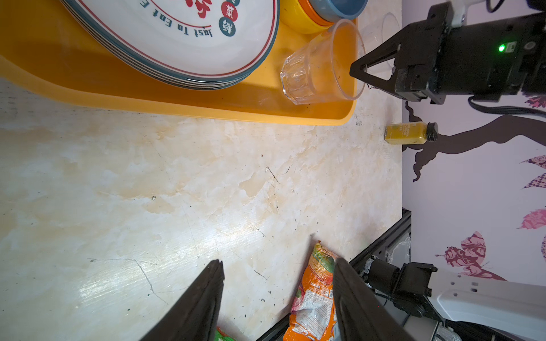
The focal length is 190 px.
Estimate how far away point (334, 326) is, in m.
0.366
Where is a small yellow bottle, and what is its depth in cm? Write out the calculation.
Location: (410, 133)
Endpoints: (410, 122), (411, 144)
Span in pixels = sqrt((411 - 410)**2 + (144 - 122)**2) = 22 px
Actual span ~ 5.2 cm
Depth = focal length * actual span / span in pixels = 190 * 5.2 / 22 = 44.9 cm
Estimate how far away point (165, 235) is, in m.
0.204
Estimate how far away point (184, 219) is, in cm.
21.5
